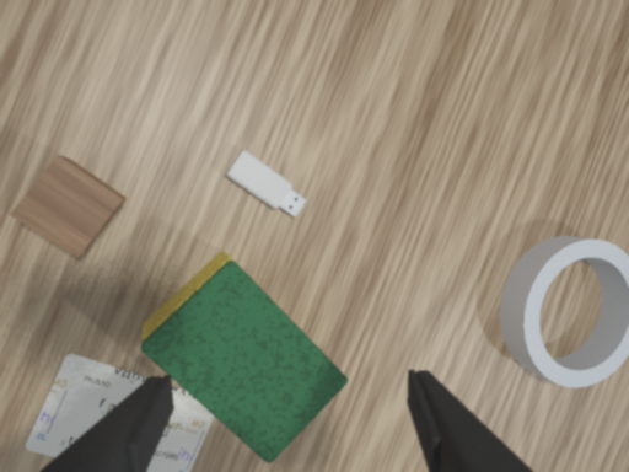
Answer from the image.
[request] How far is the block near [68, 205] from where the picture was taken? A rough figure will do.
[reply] The image puts the block near [68, 205] at a depth of 22 cm.
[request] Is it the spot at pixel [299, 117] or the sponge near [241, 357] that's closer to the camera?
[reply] Comparing the spot at pixel [299, 117] with the sponge near [241, 357], the nearer to the camera is the sponge near [241, 357].
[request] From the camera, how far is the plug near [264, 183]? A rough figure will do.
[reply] The depth of the plug near [264, 183] is 27 cm.
